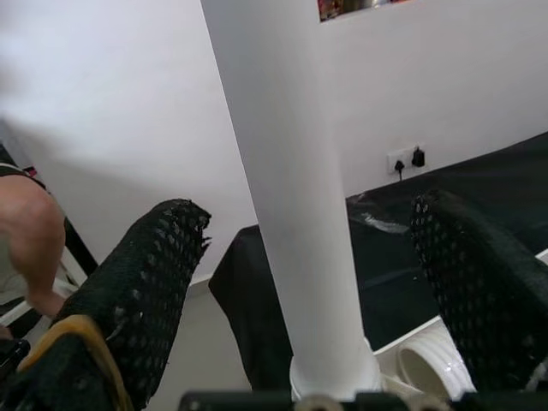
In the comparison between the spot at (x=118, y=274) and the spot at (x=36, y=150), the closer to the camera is the spot at (x=118, y=274).
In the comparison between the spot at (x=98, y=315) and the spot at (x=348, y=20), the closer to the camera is the spot at (x=98, y=315).
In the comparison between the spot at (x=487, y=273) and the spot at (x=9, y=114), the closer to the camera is the spot at (x=487, y=273).
